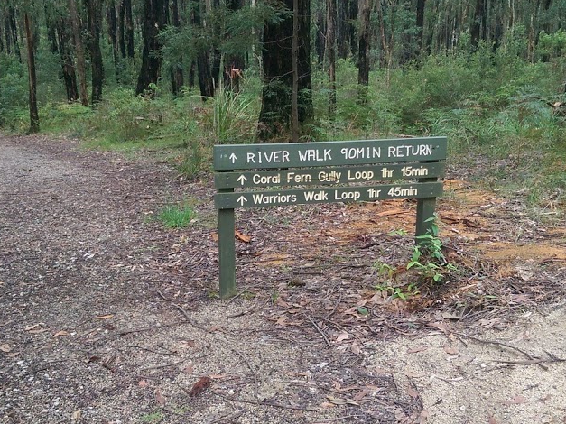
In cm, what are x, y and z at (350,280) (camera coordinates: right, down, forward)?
(55, 55, 474)

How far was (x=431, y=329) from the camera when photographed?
3.86 metres

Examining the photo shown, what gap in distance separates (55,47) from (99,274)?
126 feet

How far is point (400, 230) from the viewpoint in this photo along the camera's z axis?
5.08m

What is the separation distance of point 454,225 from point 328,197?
2145 millimetres

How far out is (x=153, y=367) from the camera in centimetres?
358

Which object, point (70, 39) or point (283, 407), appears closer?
point (283, 407)

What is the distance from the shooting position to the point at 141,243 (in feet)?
20.6

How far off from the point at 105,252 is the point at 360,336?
10.6 ft

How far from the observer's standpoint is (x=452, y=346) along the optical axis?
3.60 m

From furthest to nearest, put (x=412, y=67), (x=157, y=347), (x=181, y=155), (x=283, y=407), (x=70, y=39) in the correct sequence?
1. (x=70, y=39)
2. (x=412, y=67)
3. (x=181, y=155)
4. (x=157, y=347)
5. (x=283, y=407)

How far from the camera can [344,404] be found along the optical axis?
3108mm

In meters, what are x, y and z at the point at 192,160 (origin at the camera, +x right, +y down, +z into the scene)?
(-1.48, -0.85, 9.50)

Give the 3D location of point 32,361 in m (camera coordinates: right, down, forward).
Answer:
(-1.62, 0.96, 3.70)

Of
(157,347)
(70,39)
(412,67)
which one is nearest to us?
(157,347)

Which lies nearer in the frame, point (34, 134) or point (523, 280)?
point (523, 280)

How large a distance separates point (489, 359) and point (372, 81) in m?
15.5

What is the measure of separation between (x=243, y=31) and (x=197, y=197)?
2869 mm

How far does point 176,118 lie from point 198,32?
3.53 metres

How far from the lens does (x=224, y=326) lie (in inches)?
162

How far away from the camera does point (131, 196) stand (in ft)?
28.4

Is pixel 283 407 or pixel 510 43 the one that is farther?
pixel 510 43

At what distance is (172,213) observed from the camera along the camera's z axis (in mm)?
6949
